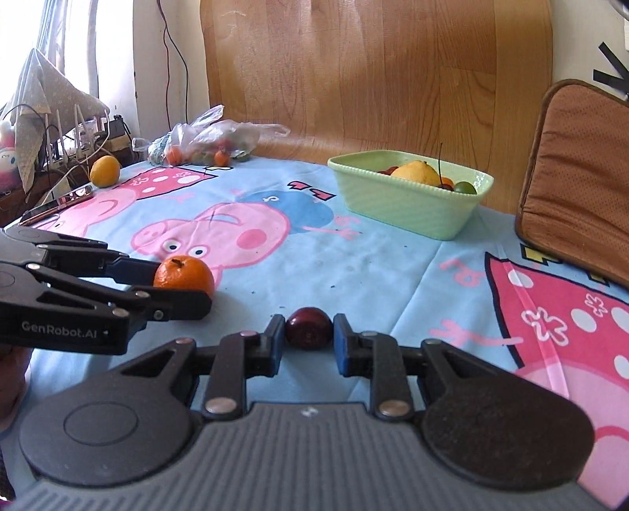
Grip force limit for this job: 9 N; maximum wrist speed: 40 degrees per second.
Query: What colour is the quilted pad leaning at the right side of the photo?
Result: The quilted pad is brown.
Query: Range to the spot at (417, 288), in metres? Roughly is fine.
Result: 0.20
Query: Does the spot at (494, 338) lie beyond 0.07 m of the camera? Yes or no?
Result: Yes
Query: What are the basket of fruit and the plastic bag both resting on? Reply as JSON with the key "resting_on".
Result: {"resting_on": "tablecloth"}
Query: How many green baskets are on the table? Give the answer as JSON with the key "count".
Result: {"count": 1}
Query: The spot seen at (309, 327) to the phone seen at (59, 204), how far, in metres? Roughly is fine.
Result: 0.53
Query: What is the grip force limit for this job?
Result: 9 N
Query: What distance separates the spot seen at (309, 327) from the camera, in metres? Roughly is fine.
Result: 0.14
